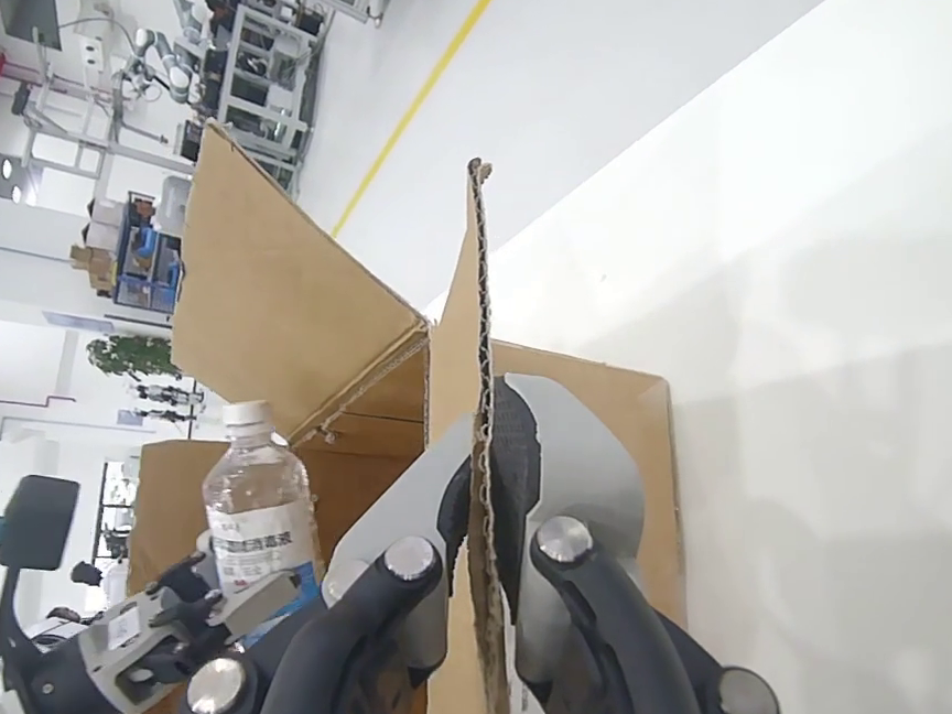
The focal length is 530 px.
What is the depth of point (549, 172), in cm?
150.6
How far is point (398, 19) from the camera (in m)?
2.75
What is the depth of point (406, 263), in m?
2.36
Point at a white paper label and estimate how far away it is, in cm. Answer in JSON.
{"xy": [261, 542], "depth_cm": 33.4}
